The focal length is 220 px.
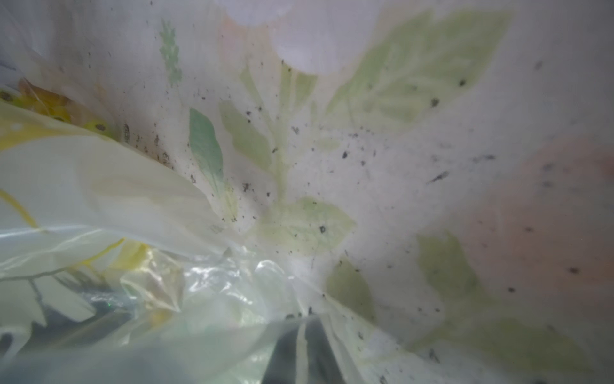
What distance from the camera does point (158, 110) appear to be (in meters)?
0.162

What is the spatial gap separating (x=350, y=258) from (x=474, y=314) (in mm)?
46

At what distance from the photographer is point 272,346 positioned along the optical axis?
73 millimetres

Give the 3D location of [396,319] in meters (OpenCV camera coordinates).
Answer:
(0.040, 0.047, 0.091)

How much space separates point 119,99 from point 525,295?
0.289 meters

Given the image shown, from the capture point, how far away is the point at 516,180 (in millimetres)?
61

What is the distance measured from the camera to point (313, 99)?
90 mm

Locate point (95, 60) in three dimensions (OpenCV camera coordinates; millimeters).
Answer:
(-195, -125, 203)

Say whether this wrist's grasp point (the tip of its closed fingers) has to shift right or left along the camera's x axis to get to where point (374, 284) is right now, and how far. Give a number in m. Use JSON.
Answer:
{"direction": "right", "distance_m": 0.031}

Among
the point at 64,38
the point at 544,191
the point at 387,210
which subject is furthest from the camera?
the point at 64,38

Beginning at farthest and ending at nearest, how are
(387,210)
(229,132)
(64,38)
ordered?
1. (64,38)
2. (229,132)
3. (387,210)

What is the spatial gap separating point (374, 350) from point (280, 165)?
0.308ft

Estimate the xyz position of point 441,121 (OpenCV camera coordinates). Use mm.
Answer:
(44, -23, 68)

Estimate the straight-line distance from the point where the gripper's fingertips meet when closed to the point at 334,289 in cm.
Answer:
2.1

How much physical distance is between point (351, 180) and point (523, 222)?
0.173 feet

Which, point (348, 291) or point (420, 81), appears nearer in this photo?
point (420, 81)

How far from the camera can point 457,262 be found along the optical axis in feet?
0.242

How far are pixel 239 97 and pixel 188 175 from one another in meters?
0.076

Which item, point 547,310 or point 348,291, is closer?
point 547,310

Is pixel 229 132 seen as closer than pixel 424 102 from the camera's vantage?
No

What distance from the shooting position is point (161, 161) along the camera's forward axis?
0.177m

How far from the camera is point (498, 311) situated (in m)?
0.070

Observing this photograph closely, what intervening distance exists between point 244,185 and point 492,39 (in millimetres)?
114

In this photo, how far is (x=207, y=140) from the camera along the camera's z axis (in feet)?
0.448

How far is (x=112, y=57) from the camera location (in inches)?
7.22

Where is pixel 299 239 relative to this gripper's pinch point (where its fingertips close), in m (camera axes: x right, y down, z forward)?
(-0.002, -0.032, 0.017)

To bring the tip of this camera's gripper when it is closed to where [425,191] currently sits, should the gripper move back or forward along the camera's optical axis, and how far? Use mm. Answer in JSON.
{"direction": "back", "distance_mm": 21}
